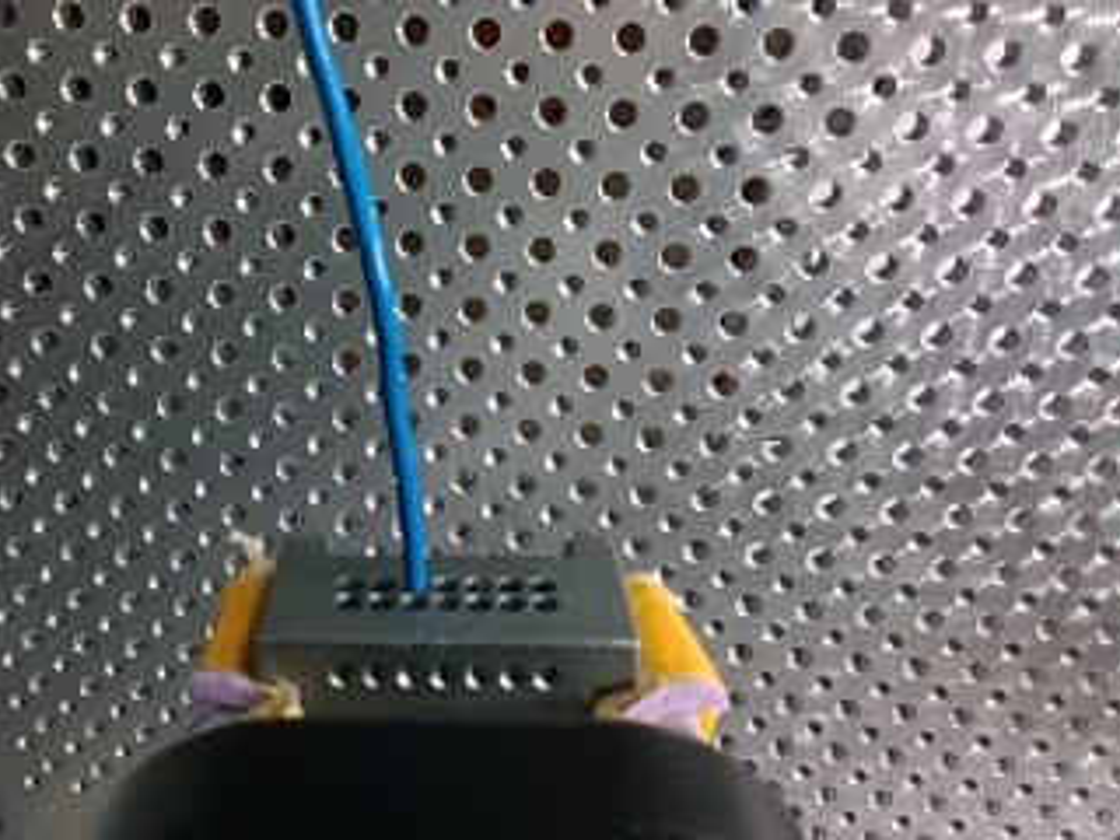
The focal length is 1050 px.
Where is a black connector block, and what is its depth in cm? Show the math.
Pixel: (442, 614)
Edge pixels: (257, 628), (631, 628)
Span in the image = 631 - 257 = 374 px
Actual span: about 4.1 cm
Depth = focal length * actual span / span in the image = 1050 * 4.1 / 374 = 11.5 cm
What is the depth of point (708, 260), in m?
0.32
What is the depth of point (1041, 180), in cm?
29.9
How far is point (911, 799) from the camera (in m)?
0.40
